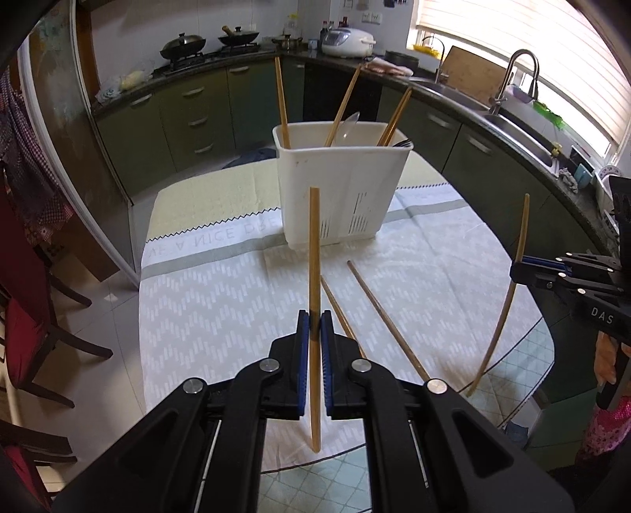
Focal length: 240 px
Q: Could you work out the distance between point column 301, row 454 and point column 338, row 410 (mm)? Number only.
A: 194
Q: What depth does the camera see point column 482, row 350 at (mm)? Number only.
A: 254
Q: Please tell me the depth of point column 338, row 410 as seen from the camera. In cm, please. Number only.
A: 6.6
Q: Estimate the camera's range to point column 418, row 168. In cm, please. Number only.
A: 48.3
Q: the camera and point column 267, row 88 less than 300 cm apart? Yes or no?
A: yes
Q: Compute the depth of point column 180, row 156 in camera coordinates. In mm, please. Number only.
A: 1378
